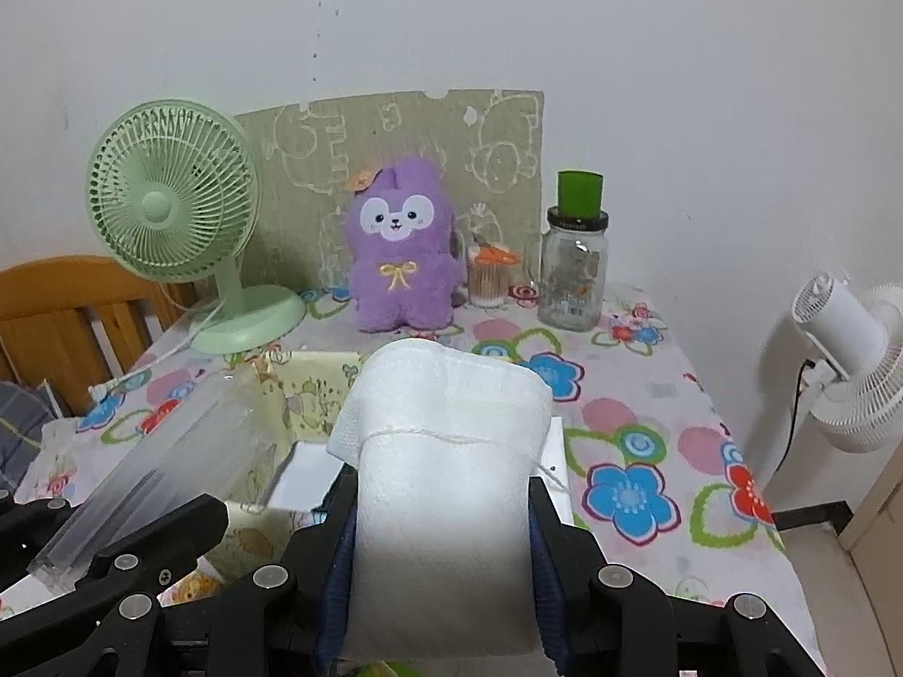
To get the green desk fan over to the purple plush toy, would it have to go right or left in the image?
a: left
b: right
b
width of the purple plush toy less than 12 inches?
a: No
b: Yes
b
